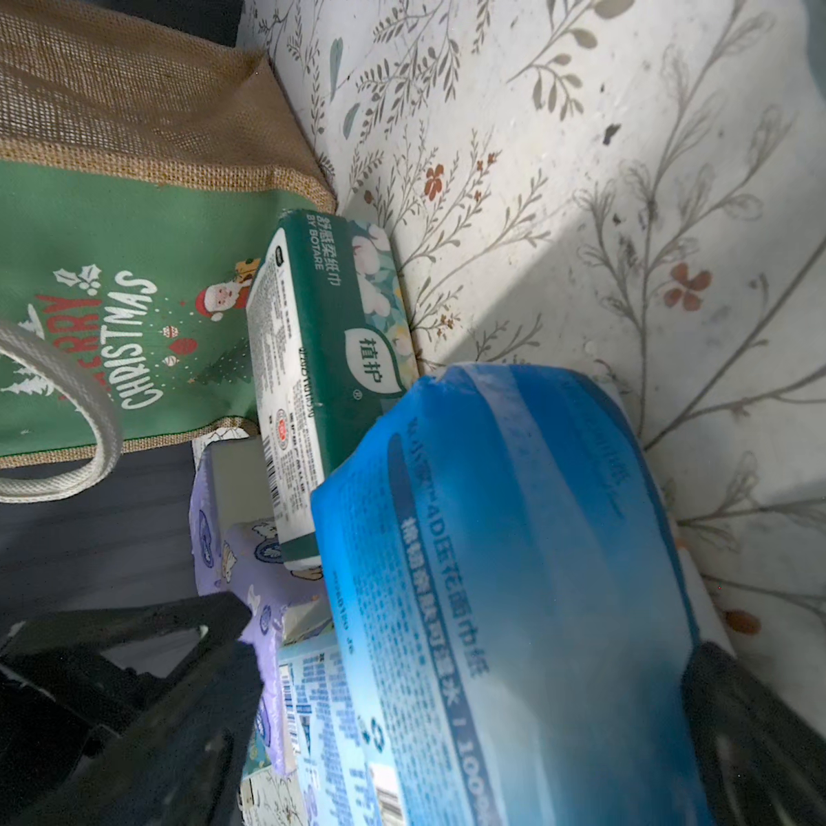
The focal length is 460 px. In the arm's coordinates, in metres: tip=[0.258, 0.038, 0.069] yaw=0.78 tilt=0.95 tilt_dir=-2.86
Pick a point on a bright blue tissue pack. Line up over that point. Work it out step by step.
Bright blue tissue pack: at (517, 632)
Where the gripper would land: (479, 669)
Error right in the image ~ 0.013 m
Error up in the image ~ 0.014 m
Image right, in the arm's axes = (cos(yaw), sin(yaw)) = (cos(0.78), sin(0.78)) = (0.711, 0.703)
Image up, in the arm's axes = (-sin(yaw), cos(yaw)) = (-0.703, 0.711)
Move = error right * image right + error up * image up = 0.013 * (0.711, 0.703) + 0.014 * (-0.703, 0.711) = (-0.001, 0.019) m
Goal = tip + move = (0.258, 0.038) + (-0.001, 0.019) = (0.257, 0.057) m
Distance to move = sqrt((-0.001)**2 + 0.019**2) = 0.019 m
Lined up to begin with (within 0.02 m)? 0.019 < 0.02, so yes
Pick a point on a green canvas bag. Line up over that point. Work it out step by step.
Green canvas bag: at (76, 162)
Where the gripper would land: (479, 669)
Error right in the image ~ -0.218 m
Error up in the image ~ 0.148 m
Image right, in the arm's axes = (cos(yaw), sin(yaw)) = (cos(0.78), sin(0.78)) = (0.711, 0.703)
Image up, in the arm's axes = (-sin(yaw), cos(yaw)) = (-0.703, 0.711)
Move = error right * image right + error up * image up = -0.218 * (0.711, 0.703) + 0.148 * (-0.703, 0.711) = (-0.259, -0.048) m
Goal = tip + move = (0.258, 0.038) + (-0.259, -0.048) = (-0.001, -0.010) m
Distance to move = sqrt((-0.259)**2 + (-0.048)**2) = 0.263 m
Lined up to begin with (within 0.02 m)? 0.263 >= 0.02, so no
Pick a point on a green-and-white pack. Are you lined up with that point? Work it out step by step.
Green-and-white pack: at (328, 328)
Where the gripper would land: (479, 669)
Error right in the image ~ -0.117 m
Error up in the image ~ 0.074 m
Image right, in the arm's axes = (cos(yaw), sin(yaw)) = (cos(0.78), sin(0.78)) = (0.711, 0.703)
Image up, in the arm's axes = (-sin(yaw), cos(yaw)) = (-0.703, 0.711)
Move = error right * image right + error up * image up = -0.117 * (0.711, 0.703) + 0.074 * (-0.703, 0.711) = (-0.135, -0.030) m
Goal = tip + move = (0.258, 0.038) + (-0.135, -0.030) = (0.123, 0.008) m
Distance to move = sqrt((-0.135)**2 + (-0.030)**2) = 0.138 m
Lined up (within 0.02 m)? 0.138 >= 0.02, so no
